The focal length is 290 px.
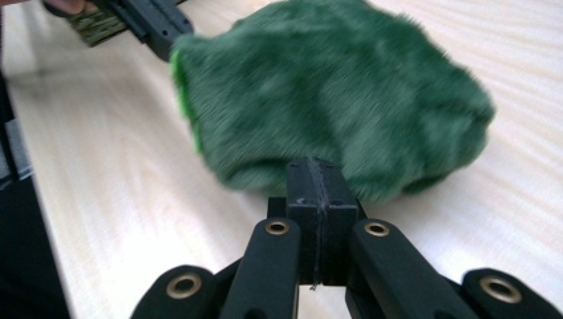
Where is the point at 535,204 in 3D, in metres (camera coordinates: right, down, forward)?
(0.134, 0.024, 0.151)

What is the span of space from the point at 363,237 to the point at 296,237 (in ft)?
0.051

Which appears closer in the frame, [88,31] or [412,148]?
[412,148]

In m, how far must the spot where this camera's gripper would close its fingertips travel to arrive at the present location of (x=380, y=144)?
0.034

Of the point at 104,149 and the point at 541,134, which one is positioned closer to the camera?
the point at 541,134

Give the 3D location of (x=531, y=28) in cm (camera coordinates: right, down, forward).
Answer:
(19.4, -10.1, 22.3)

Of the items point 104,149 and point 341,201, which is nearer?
point 341,201

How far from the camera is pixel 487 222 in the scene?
0.491ft

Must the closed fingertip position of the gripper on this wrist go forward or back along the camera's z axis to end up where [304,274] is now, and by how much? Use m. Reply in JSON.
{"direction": "back", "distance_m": 0.035}

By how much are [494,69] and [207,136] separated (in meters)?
0.208

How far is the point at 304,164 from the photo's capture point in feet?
0.334

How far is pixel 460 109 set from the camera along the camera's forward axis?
0.390 ft

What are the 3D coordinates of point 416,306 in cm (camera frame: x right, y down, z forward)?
(2.2, 2.4, 4.7)

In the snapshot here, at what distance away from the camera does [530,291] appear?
0.053 meters

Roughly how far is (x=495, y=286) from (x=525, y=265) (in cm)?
11.4

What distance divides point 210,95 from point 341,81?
61mm

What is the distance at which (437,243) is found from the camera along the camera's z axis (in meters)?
0.148

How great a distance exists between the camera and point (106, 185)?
20.4 cm

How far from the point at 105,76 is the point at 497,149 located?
0.329m

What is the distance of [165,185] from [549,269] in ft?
0.707

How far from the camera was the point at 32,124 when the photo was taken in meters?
0.258

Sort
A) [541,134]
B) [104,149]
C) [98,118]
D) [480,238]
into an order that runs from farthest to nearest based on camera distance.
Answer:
[98,118], [104,149], [541,134], [480,238]

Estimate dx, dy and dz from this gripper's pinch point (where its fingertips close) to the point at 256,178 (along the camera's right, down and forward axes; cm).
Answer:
(-1.9, 0.2, 1.0)

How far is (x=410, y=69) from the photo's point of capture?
0.124 meters

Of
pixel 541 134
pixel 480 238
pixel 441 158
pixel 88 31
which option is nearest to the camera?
pixel 441 158

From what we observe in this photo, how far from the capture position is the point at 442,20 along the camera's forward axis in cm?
24.4

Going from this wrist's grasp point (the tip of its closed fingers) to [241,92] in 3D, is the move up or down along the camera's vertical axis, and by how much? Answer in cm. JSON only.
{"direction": "up", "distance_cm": 3.7}
